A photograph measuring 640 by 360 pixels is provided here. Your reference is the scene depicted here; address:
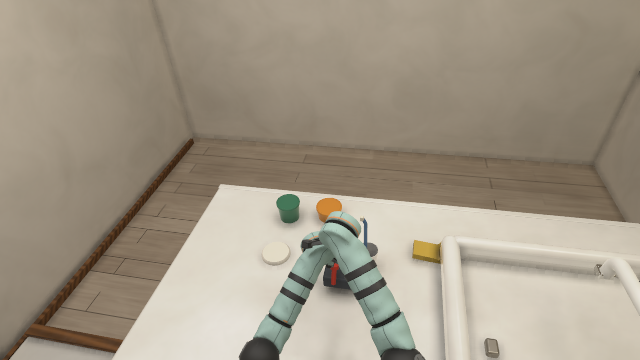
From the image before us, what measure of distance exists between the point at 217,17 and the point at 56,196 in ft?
5.37

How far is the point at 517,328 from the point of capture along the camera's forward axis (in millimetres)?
1155

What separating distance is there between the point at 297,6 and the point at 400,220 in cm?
186.0

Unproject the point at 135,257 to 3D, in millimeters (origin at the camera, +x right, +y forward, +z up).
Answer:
(-1195, 2483, -502)

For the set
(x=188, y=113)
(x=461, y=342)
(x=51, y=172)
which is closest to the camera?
(x=461, y=342)

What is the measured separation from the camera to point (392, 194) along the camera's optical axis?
2.84m

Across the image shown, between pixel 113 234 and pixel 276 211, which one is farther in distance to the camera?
pixel 113 234

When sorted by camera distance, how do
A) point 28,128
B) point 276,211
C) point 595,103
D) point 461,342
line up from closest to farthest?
point 461,342 → point 276,211 → point 28,128 → point 595,103

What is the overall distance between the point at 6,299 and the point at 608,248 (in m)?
2.73

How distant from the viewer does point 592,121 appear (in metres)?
2.78

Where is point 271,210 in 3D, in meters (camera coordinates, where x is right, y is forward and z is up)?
(-0.205, 1.618, -0.129)

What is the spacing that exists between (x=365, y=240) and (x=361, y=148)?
2100mm

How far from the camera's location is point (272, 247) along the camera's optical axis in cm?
143.7

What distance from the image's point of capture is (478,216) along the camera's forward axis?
1530 mm

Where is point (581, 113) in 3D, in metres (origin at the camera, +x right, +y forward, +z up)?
(1.879, 2.756, 0.478)

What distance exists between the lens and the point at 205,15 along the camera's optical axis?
2.86 metres

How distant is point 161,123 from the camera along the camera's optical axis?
3.12 metres

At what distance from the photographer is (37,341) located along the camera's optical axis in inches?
76.98

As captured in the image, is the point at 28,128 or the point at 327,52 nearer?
the point at 28,128

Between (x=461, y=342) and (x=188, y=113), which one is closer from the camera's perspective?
(x=461, y=342)

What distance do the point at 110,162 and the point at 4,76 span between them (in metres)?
0.84

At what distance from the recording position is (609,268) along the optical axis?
1021mm

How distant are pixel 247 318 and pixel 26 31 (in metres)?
1.88
